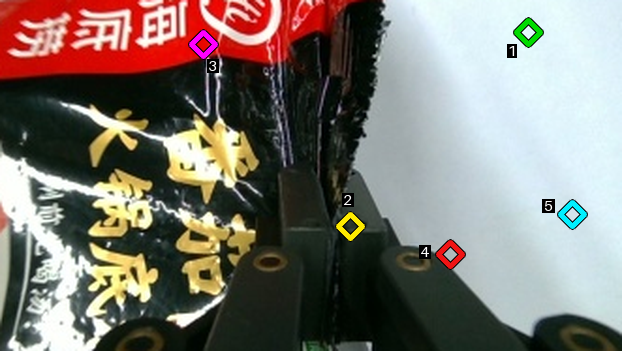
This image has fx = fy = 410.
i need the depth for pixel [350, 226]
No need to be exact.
Along the camera's viewing axis, pixel [350, 226] is 79 millimetres out.
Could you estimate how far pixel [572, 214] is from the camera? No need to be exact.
Pixel [572, 214] is at a depth of 159 millimetres.
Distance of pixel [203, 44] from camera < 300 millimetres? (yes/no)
yes
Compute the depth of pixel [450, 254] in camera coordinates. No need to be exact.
The depth at pixel [450, 254] is 151 millimetres.
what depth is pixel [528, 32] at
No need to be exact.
The z-distance from the camera to pixel [528, 32] is 183 millimetres.
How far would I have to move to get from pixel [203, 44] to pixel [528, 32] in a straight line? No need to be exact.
The 3D distance between pixel [203, 44] and pixel [528, 32] comes to 143 millimetres.
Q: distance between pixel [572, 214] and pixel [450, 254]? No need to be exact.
The distance of pixel [572, 214] from pixel [450, 254] is about 50 millimetres.
